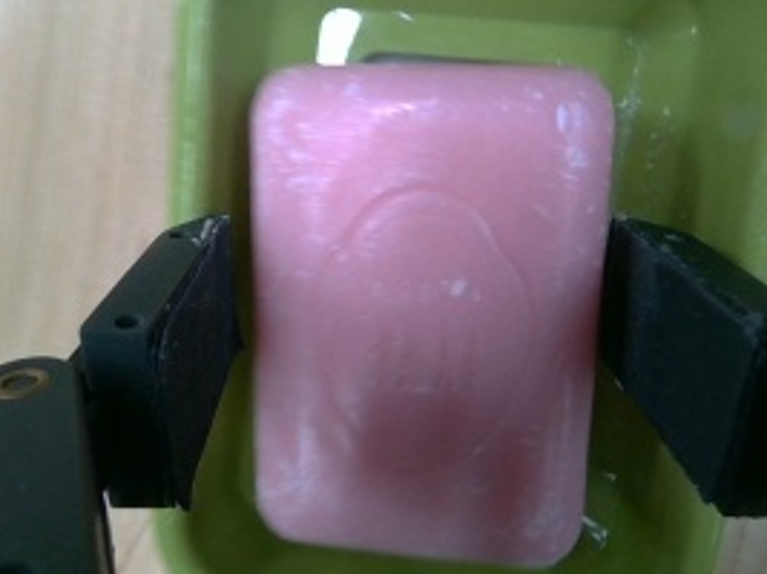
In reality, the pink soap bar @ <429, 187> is 4.4 centimetres wide.
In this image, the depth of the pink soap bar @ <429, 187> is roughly 7.6 centimetres.
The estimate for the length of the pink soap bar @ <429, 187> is 6.5 centimetres.
